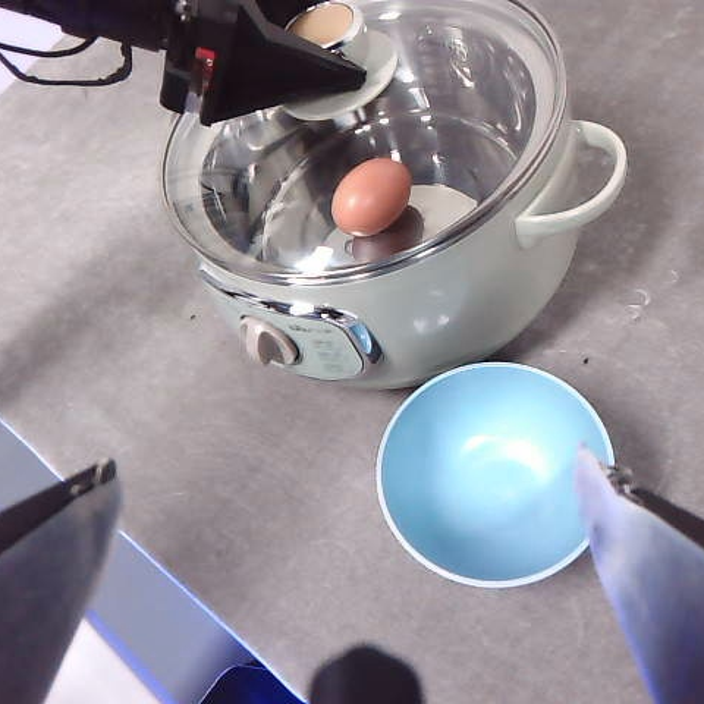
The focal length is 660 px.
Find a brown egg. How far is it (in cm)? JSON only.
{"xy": [370, 197], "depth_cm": 41.8}
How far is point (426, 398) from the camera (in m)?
0.37
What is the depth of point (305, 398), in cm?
45.8
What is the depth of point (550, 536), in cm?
34.4
